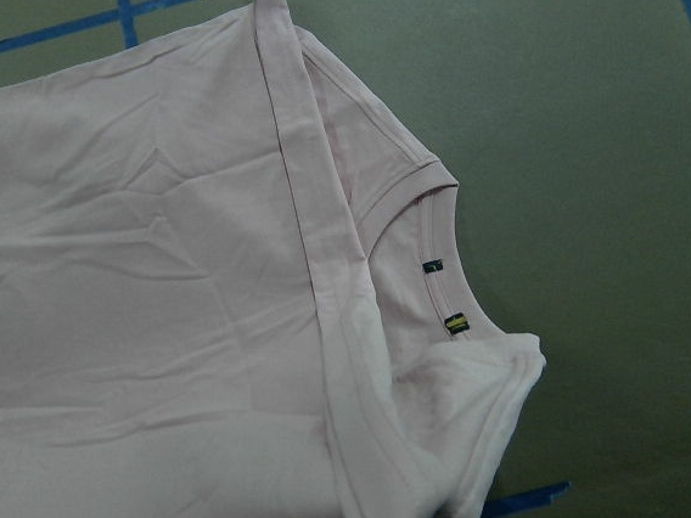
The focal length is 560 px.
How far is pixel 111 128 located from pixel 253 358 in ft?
0.636

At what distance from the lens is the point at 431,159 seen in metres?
0.378

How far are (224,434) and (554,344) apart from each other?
0.210 metres

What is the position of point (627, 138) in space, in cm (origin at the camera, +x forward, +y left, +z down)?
(37.4, -18.8, -8.1)

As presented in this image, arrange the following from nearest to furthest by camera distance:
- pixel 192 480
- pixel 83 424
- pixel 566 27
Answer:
pixel 192 480, pixel 83 424, pixel 566 27

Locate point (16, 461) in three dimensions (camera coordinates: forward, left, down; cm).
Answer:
(35.2, 20.6, 12.7)

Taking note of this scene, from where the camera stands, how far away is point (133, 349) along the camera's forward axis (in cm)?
36.6

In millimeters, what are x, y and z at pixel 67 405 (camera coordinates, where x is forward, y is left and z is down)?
(360, 178, 94)

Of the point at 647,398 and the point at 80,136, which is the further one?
the point at 80,136

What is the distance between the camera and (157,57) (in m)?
0.406

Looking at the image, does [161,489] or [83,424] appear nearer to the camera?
[161,489]

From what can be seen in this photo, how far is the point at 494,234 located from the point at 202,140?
0.687ft

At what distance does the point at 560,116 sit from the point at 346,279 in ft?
0.600

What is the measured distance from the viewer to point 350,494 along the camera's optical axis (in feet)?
0.970

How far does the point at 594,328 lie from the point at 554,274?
41 millimetres

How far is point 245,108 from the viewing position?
1.293ft

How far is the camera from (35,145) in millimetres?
399

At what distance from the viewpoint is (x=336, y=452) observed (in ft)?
1.013

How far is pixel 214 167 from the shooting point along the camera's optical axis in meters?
0.388

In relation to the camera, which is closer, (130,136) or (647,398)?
(647,398)

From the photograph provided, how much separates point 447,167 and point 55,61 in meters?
0.295

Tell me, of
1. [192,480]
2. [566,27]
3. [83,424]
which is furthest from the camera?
[566,27]

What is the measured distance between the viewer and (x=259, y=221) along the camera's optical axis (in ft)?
1.237
